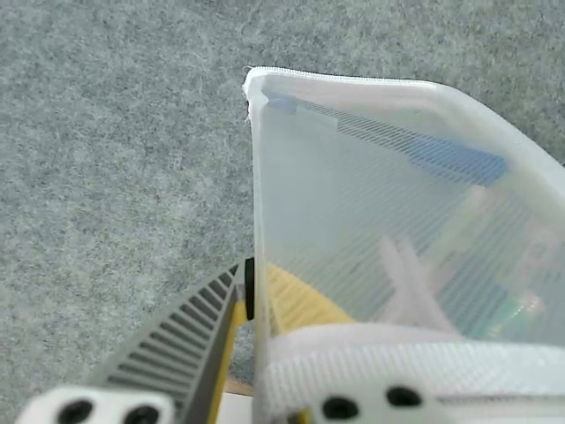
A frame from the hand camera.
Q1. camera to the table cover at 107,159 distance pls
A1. About 19.9 cm

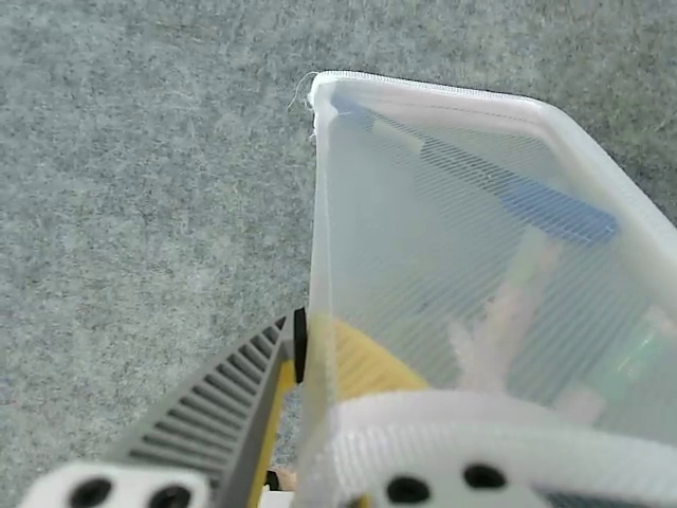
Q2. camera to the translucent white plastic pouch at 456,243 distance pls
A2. About 17.4 cm

